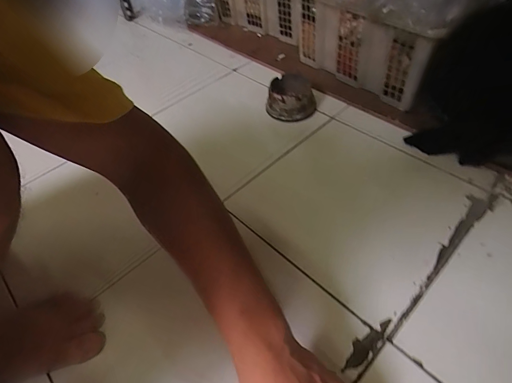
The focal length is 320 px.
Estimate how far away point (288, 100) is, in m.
0.645
